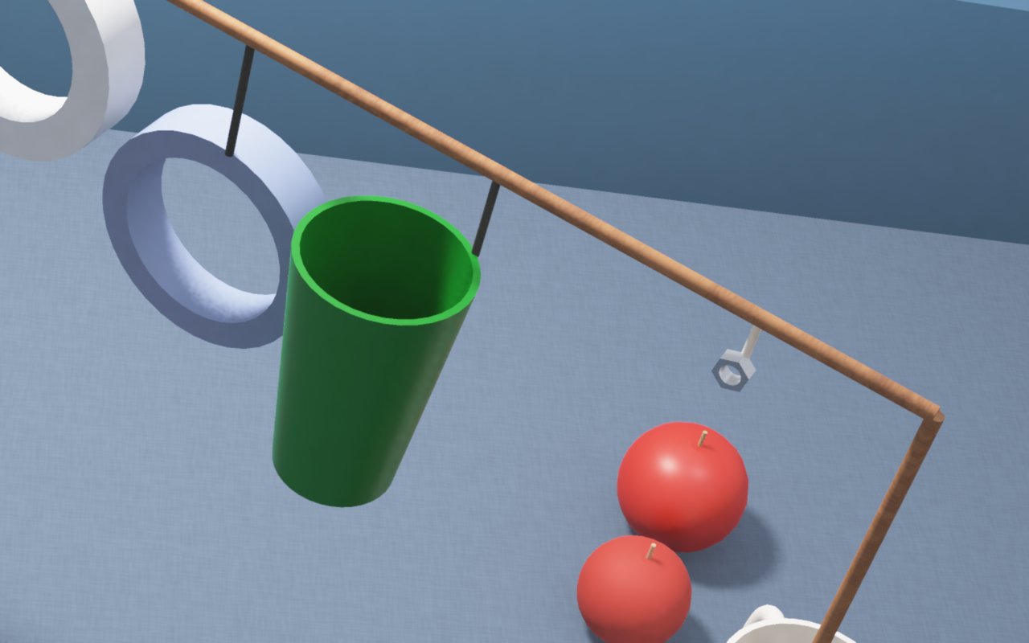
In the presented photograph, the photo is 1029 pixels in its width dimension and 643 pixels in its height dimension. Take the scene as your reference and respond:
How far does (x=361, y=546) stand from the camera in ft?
4.09

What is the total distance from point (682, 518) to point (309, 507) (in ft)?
0.66

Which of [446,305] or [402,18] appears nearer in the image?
[446,305]

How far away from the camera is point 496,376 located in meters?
1.37

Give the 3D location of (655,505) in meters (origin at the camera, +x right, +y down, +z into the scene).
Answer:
(0.076, 0.099, 1.258)

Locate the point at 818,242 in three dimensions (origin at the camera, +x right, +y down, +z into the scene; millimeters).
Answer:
(200, -52, 1537)

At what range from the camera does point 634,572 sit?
120.4cm

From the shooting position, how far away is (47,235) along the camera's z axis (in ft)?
4.48

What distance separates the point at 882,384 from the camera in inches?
32.09

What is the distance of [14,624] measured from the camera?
1154mm

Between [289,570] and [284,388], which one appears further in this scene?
[289,570]

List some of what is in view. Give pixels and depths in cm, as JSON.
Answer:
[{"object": "nut", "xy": [727, 376], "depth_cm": 84.7}]

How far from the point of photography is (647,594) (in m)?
1.20

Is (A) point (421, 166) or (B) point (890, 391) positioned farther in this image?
(A) point (421, 166)

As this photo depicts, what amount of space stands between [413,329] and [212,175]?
0.62 meters

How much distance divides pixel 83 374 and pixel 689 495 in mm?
340

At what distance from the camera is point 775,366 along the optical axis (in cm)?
143.5

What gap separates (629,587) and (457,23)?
50.9cm
